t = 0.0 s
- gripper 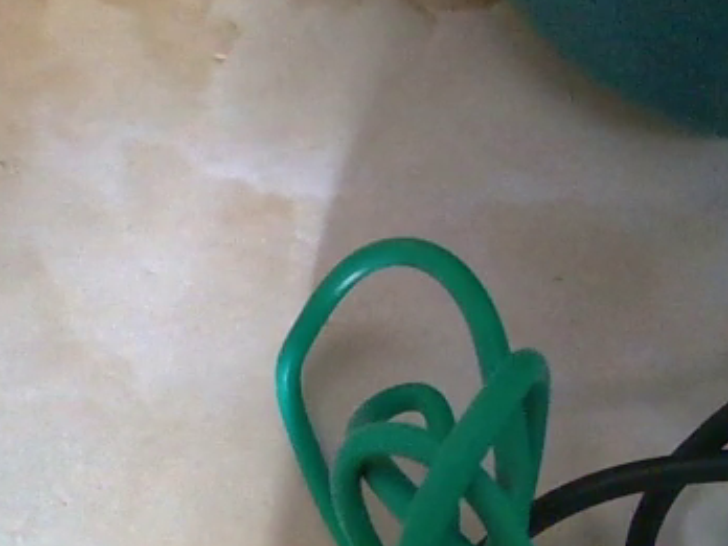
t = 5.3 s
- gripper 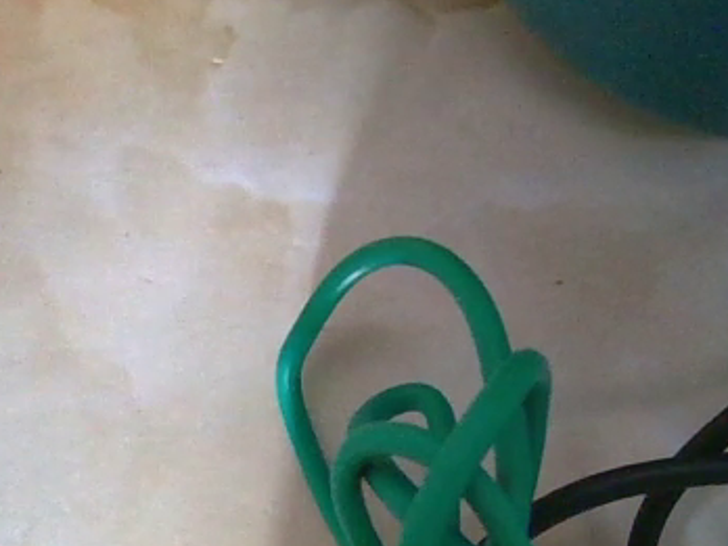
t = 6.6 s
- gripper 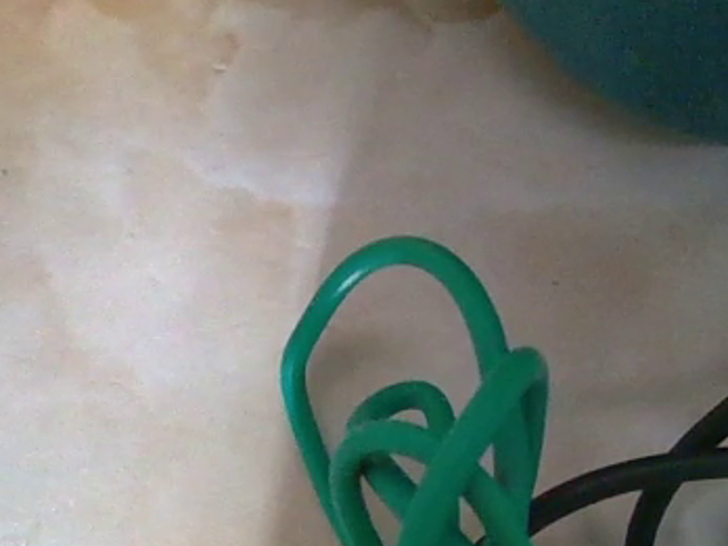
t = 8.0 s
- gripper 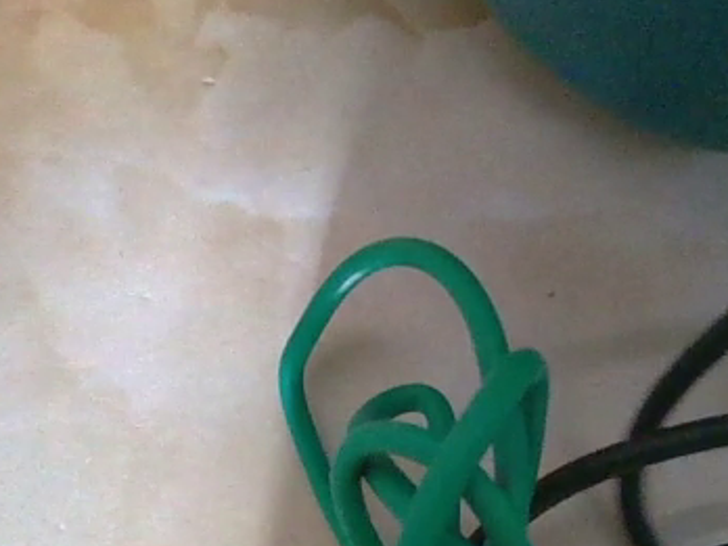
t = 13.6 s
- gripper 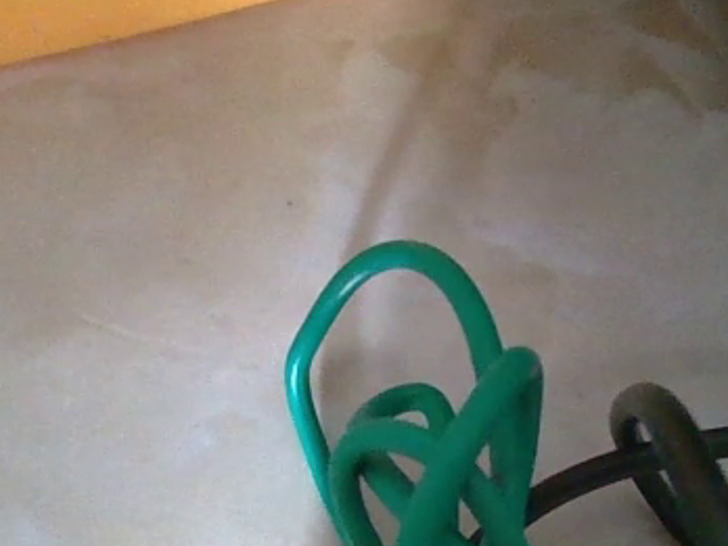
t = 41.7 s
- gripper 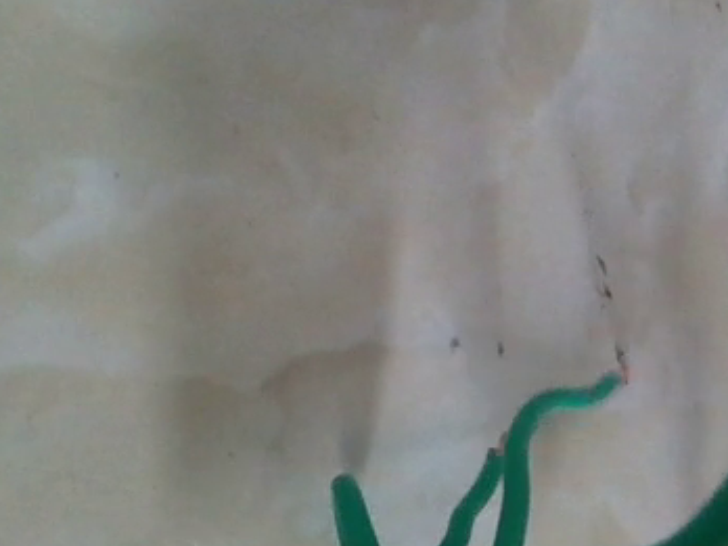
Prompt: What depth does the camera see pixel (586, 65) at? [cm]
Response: 13.5 centimeters.

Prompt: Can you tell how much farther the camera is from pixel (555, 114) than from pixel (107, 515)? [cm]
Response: 4.2 centimeters.

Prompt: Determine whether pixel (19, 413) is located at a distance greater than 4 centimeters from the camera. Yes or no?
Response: Yes.

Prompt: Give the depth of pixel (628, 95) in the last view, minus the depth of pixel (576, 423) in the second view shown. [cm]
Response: 4.0 centimeters.

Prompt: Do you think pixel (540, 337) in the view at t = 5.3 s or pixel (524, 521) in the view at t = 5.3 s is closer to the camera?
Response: Pixel (524, 521) in the view at t = 5.3 s.

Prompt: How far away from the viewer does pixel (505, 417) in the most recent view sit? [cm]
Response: 11.6 centimeters.

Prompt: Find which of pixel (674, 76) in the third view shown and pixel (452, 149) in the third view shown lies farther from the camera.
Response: Pixel (452, 149) in the third view shown.

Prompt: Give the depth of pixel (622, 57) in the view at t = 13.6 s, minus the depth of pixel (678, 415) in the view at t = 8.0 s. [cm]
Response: 2.1 centimeters.

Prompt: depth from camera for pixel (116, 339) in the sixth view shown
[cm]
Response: 9.1 centimeters.

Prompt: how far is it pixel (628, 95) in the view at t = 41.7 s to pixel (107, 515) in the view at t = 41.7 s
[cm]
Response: 10.5 centimeters.

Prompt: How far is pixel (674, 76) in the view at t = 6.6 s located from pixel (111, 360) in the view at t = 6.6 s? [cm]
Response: 7.3 centimeters.

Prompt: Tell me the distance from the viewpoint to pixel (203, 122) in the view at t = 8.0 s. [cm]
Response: 11.2 centimeters.

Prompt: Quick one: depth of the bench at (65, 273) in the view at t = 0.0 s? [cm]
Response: 10.4 centimeters.

